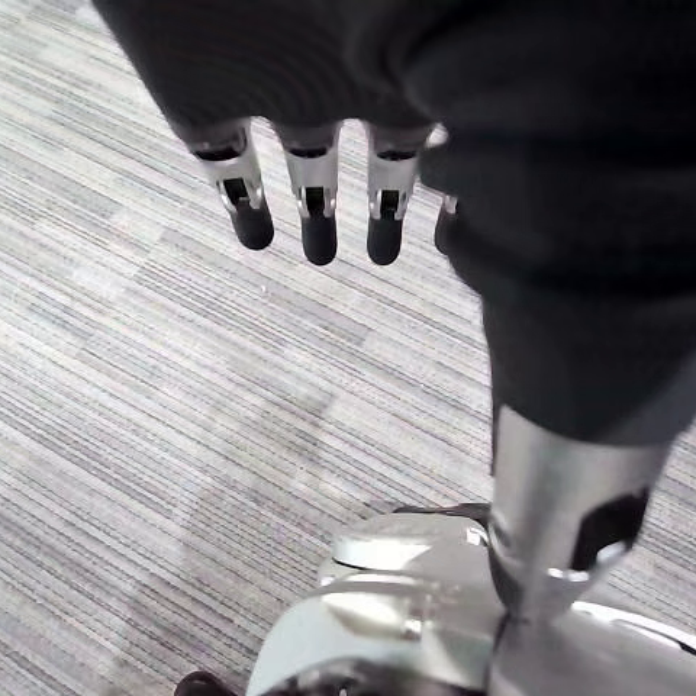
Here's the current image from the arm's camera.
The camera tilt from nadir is 17 degrees.
